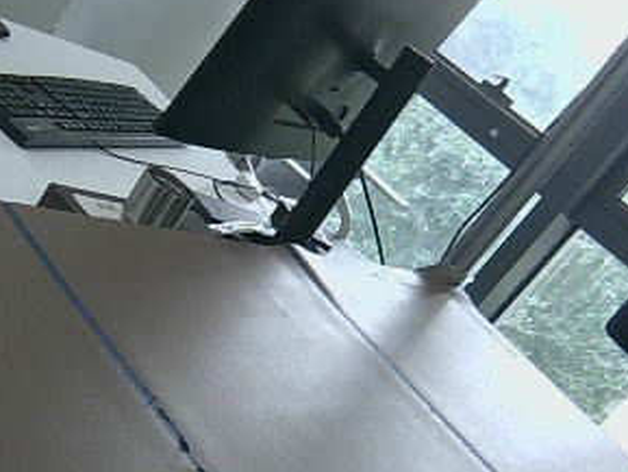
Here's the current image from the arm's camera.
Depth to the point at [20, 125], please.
1.18 m.
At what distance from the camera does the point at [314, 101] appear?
1.26 m.
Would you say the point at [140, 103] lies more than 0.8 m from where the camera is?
Yes.
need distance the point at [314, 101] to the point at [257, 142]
0.09 m.
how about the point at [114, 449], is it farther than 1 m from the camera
No.
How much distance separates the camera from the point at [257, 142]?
1.23 m.
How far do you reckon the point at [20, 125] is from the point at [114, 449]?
0.67 m.
